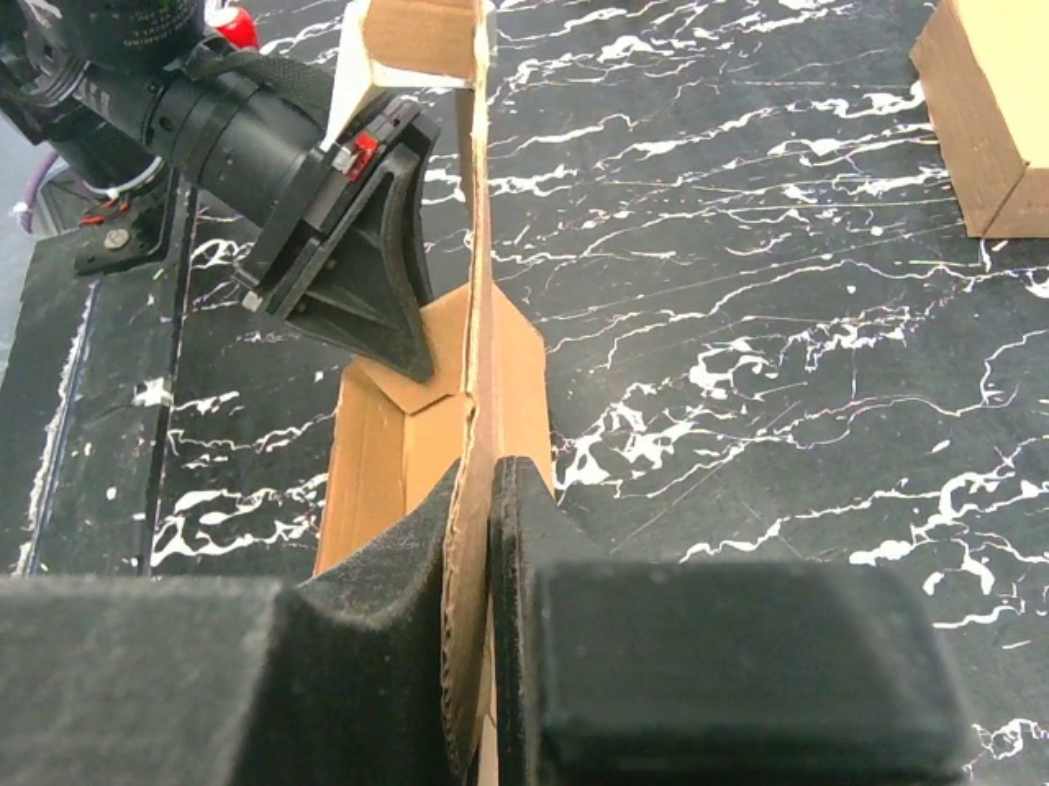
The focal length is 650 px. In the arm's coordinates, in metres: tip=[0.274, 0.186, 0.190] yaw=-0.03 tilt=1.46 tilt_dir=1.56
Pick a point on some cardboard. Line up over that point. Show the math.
Cardboard: at (980, 53)
Spot straight below the gripper: (558, 642)
Error right in the image ≈ 0.269 m
Error up in the image ≈ 0.302 m
Image right, in the arm's axes = (cos(yaw), sin(yaw)) = (cos(-0.03), sin(-0.03)) = (1.000, -0.030)
Image up, in the arm's axes = (-sin(yaw), cos(yaw)) = (0.030, 1.000)
Move = error right · image right + error up · image up = 0.269 · (1.000, -0.030) + 0.302 · (0.030, 1.000) = (0.278, 0.294) m
Goal = tip + move = (0.274, 0.186) + (0.278, 0.294) = (0.552, 0.480) m
Length of the move = √(0.278² + 0.294²) = 0.405 m
Lined up to begin with (within 0.02 m)? 0.405 ≥ 0.02, so no
